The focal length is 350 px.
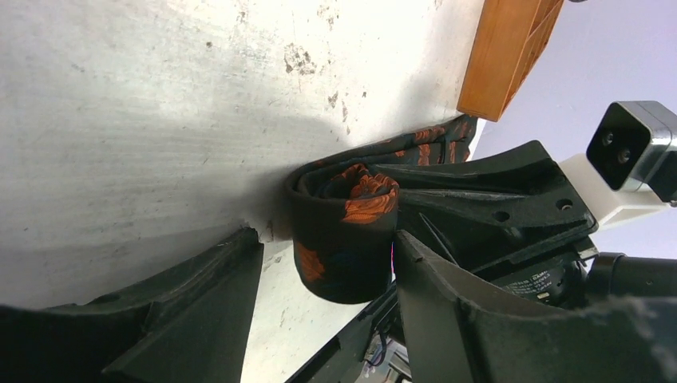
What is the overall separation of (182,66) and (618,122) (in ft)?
0.754

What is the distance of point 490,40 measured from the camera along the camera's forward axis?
35.1 cm

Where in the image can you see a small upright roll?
(352, 200)

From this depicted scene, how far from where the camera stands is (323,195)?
16.7 centimetres

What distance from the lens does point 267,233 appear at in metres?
0.166

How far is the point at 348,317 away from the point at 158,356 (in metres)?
0.305

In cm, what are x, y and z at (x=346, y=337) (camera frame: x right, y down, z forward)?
(1.1, 16.0, 38.8)

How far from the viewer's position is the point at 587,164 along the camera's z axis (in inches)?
8.70

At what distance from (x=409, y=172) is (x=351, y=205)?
0.091 m

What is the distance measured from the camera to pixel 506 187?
0.743 feet

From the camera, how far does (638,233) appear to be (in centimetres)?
63.0

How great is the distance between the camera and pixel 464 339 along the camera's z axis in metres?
0.063

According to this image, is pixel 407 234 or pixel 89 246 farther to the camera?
pixel 407 234

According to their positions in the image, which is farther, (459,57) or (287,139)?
(459,57)

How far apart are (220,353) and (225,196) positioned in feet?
0.184

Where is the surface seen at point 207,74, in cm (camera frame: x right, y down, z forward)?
(-3.9, -3.7, 10.4)

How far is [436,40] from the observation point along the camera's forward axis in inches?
10.33
